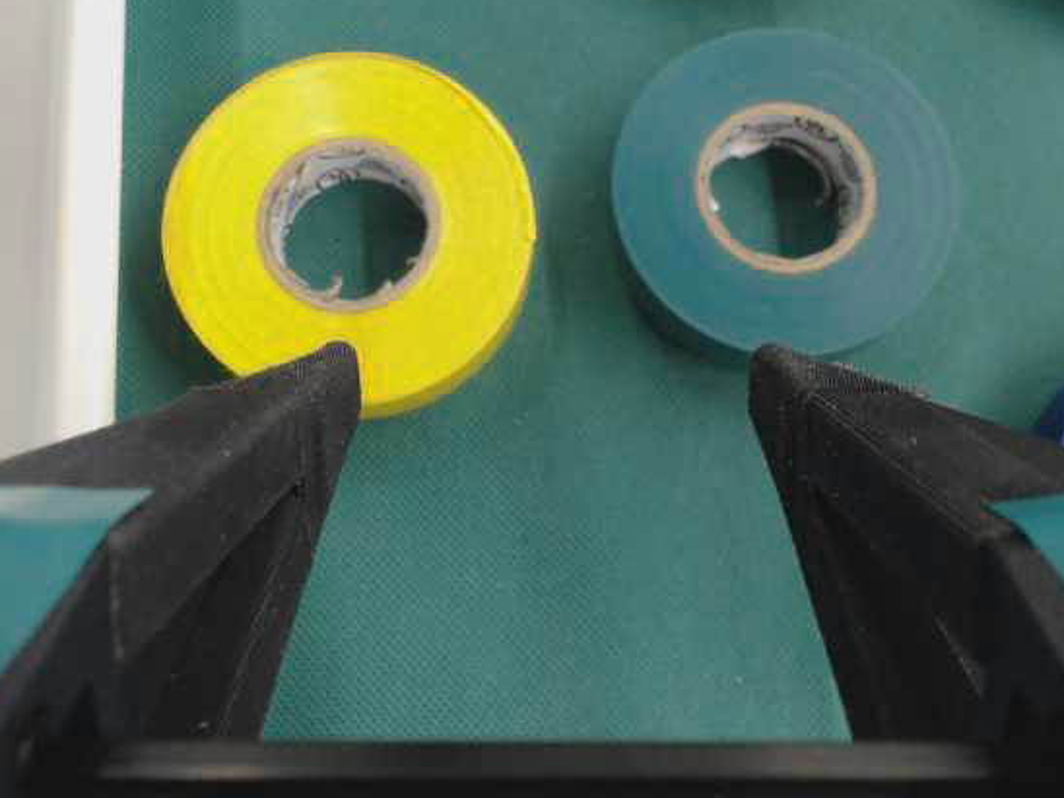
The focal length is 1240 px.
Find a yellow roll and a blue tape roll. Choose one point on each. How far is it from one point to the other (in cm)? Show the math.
Yellow roll: pixel (325, 119), depth ≈ 25.0 cm
Blue tape roll: pixel (808, 94), depth ≈ 25.5 cm
Gap in the image plane ≈ 9.9 cm
Depth gap = 25.5 − 25.0 = 0.5 cm
Distance = √(gap in the image plane² + depth gap²) = √(9.9² + 0.5²) = 9.9 cm
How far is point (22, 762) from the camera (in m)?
0.083
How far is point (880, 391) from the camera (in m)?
0.140
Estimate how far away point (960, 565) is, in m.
0.096
